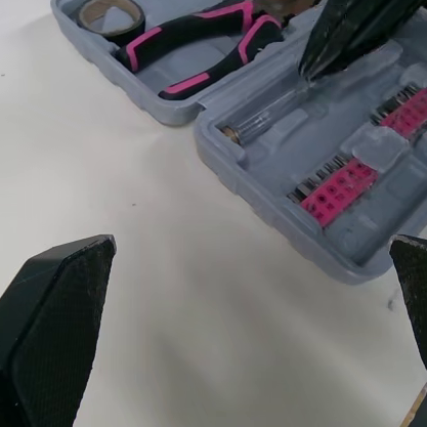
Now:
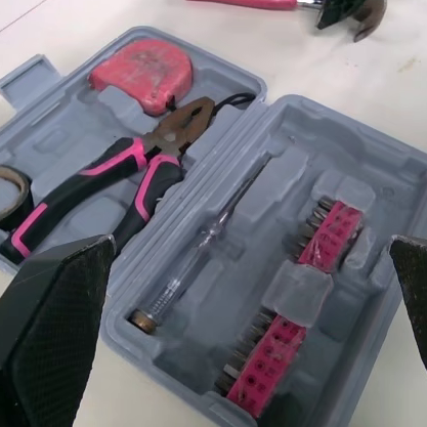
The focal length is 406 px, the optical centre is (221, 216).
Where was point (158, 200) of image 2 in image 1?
[259, 50]
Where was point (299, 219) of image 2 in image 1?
[384, 98]
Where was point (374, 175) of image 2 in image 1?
out of view
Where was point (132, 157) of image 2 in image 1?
[241, 12]
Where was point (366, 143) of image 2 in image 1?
out of view
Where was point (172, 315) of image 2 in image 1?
[256, 141]
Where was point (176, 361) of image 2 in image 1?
[258, 171]
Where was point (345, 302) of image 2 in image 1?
[416, 169]
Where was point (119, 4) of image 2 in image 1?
out of view
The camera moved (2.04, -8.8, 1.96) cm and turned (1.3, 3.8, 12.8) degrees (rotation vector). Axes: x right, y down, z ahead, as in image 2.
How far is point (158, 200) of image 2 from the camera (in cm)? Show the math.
Match in image 1: (259, 50)
Lens distortion: small
With the camera's turn undone = (259, 50) rotated by (-1.3, -3.8, -12.8) degrees = (196, 59)
Disparity in y = 59 - 200 = -141 px
Pixels from centre = 59 - 216 = -157 px
Depth = (focal length · move down - pixels from centre · move ahead) / disparity = (406 · (-8.8) - (-157) · 1.96) / (-141) = (-3572.8 - (-307.72)) / (-141) = -3265.08 / (-141) = 23.2 cm
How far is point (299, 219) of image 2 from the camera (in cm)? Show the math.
Match in image 1: (384, 98)
Lens distortion: small
With the camera's turn undone = (384, 98) rotated by (-1.3, -3.8, -12.8) degrees = (325, 81)
Disparity in y = 81 - 219 = -138 px
Pixels from centre = 81 - 216 = -135 px
Depth = (focal length · move down - pixels from centre · move ahead) / disparity = (406 · (-8.8) - (-135) · 1.96) / (-138) = (-3572.8 - (-264.6)) / (-138) = -3308.2 / (-138) = 24.0 cm
